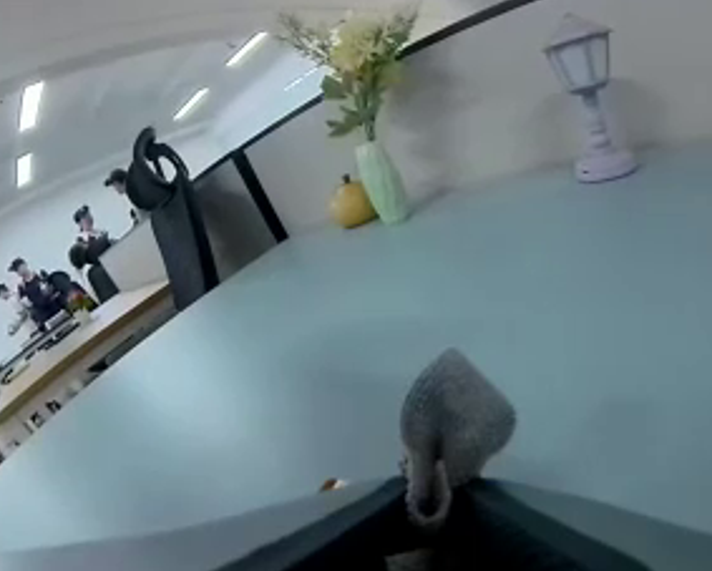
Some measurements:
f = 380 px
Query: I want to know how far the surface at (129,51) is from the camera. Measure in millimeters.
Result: 2309 millimeters
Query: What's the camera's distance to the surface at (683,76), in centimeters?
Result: 32 centimeters
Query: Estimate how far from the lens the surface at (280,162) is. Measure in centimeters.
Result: 84 centimeters
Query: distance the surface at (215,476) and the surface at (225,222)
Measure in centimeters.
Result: 95 centimeters
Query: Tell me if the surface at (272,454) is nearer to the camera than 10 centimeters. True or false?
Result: false
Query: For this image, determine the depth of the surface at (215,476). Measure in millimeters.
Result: 230 millimeters
